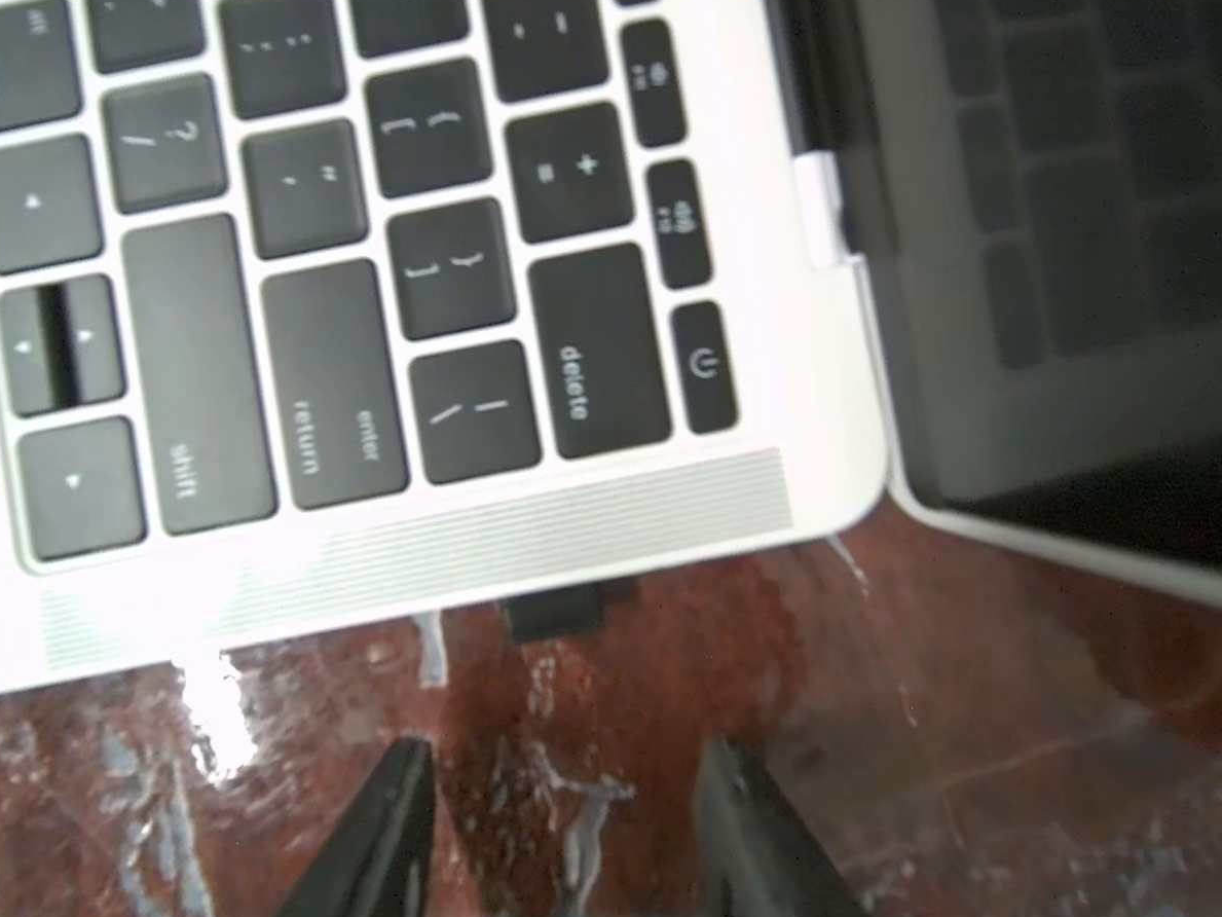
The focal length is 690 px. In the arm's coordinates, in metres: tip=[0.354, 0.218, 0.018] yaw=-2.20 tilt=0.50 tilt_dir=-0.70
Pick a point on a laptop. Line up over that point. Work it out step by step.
Laptop: pixel (289, 202)
Spot straight below the gripper: (566, 743)
Offset right in the picture ≈ -0.040 m
Offset up in the picture ≈ 0.074 m
Picture right, in the arm's axes = (cos(yaw), sin(yaw)) = (cos(-2.20), sin(-2.20)) = (-0.589, -0.808)
Picture up, in the arm's axes = (-sin(yaw), cos(yaw)) = (0.808, -0.589)
Move = offset right × picture right + offset up × picture up = -0.040 × (-0.589, -0.808) + 0.074 × (0.808, -0.589) = (0.083, -0.011) m
Target = tip + move = (0.354, 0.218) + (0.083, -0.011) = (0.437, 0.207) m
Distance to move = √(0.083² + (-0.011)²) = 0.084 m
Already lined up (within 0.02 m)? 0.084 ≥ 0.02, so no
